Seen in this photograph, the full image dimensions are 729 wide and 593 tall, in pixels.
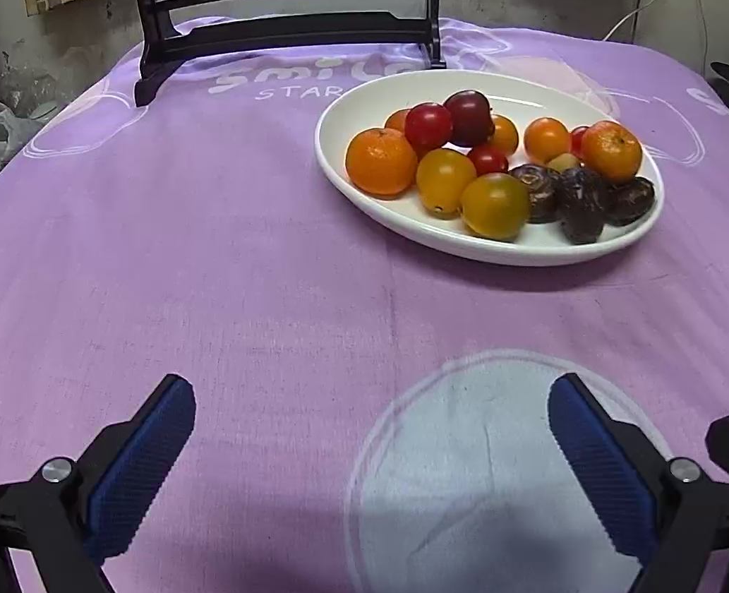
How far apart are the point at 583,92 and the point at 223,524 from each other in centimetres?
48.8

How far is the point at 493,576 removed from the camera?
0.14m

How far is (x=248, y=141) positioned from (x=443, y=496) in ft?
1.00

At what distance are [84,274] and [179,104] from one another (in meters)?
0.24

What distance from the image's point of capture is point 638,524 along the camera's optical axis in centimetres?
6.2

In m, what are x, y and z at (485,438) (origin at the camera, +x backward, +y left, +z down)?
(-0.181, -0.053, 0.064)

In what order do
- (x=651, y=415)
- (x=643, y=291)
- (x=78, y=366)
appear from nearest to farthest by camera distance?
1. (x=651, y=415)
2. (x=78, y=366)
3. (x=643, y=291)

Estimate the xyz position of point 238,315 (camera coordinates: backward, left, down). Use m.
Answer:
(-0.228, 0.068, 0.011)

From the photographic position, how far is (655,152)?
1.045 feet

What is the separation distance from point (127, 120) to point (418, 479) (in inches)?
17.48

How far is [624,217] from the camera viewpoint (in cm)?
23.8

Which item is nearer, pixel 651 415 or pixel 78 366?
pixel 651 415

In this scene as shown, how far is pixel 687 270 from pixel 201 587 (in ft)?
1.09

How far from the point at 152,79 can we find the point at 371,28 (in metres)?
0.27

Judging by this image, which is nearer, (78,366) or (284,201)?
(78,366)

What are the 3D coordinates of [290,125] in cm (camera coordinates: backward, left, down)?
(-35.2, 6.5, -14.7)

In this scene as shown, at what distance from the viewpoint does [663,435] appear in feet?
0.56

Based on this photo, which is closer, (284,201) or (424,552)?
(424,552)

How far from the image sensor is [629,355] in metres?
0.20

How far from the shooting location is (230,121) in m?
0.36

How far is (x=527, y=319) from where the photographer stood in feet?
0.72

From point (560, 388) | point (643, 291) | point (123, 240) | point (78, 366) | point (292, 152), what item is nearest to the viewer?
point (560, 388)

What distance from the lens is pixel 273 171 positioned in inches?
12.23
